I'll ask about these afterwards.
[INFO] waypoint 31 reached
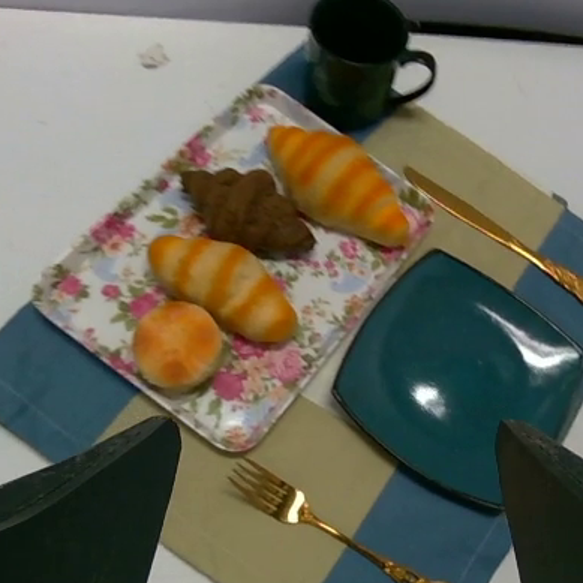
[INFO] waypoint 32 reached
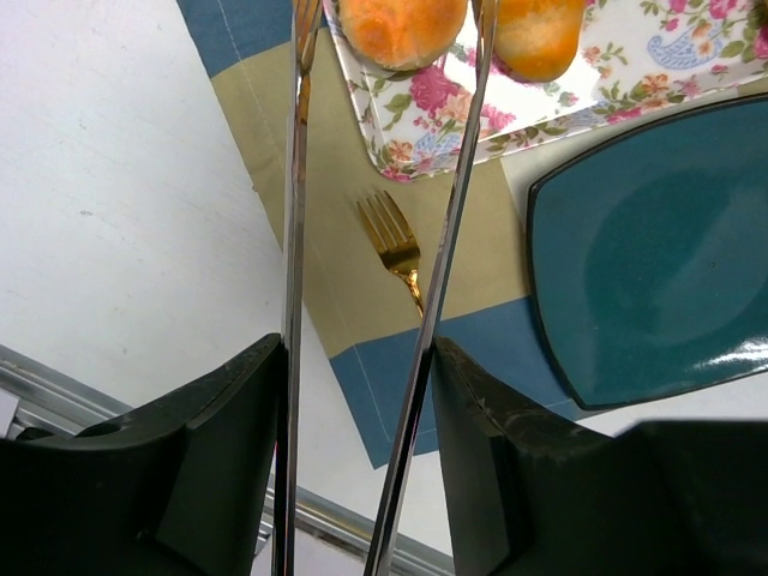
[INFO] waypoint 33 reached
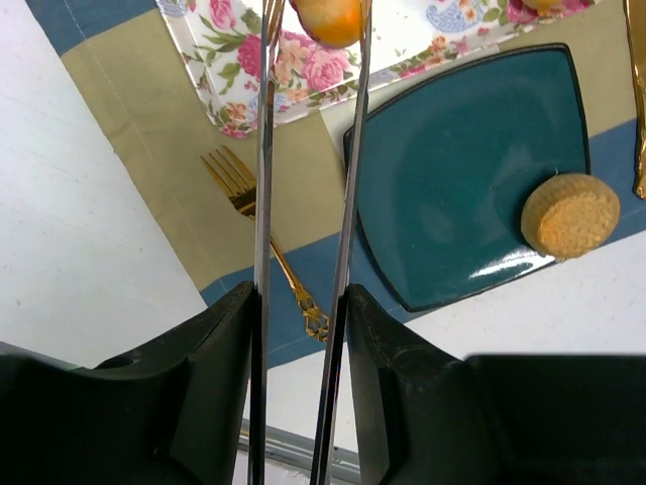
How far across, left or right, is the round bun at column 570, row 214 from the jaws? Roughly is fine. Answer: right by 19cm
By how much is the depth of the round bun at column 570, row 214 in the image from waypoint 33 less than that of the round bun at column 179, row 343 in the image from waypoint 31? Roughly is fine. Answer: 14cm
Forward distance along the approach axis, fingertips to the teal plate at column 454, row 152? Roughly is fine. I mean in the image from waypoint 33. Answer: about 17cm
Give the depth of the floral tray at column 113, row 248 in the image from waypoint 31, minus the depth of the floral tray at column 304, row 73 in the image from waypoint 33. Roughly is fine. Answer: 20cm
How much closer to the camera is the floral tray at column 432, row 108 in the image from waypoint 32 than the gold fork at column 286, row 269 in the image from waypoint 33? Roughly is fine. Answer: 6cm
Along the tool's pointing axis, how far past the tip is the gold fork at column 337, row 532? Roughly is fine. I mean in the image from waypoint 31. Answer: about 10cm
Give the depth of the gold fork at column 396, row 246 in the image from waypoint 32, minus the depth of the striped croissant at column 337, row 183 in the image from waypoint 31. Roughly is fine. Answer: -18cm
